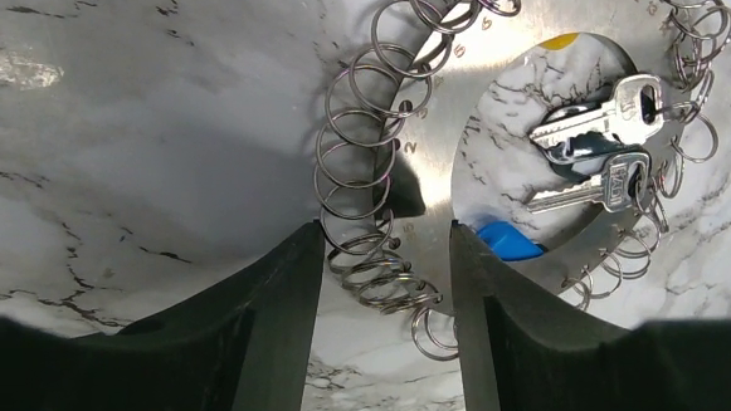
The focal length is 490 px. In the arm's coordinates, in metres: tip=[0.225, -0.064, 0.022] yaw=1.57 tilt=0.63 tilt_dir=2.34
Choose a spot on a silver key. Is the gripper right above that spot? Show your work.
Silver key: pixel (619, 120)
Spot straight below the gripper: (371, 219)
Gap right in the image ~ 0.094 m
Gap up in the image ~ 0.021 m
Image right, in the arm's axes = (cos(yaw), sin(yaw)) = (cos(1.57), sin(1.57)) = (0.001, 1.000)
Image up, in the arm's axes = (-sin(yaw), cos(yaw)) = (-1.000, 0.001)
Move = gap right * image right + gap up * image up = 0.094 * (0.001, 1.000) + 0.021 * (-1.000, 0.001) = (-0.021, 0.094) m
Target = tip + move = (0.225, -0.064) + (-0.021, 0.094) = (0.204, 0.030) m
Distance to move = sqrt((-0.021)**2 + 0.094**2) = 0.096 m
Lined up (within 0.02 m)? 0.096 >= 0.02, so no
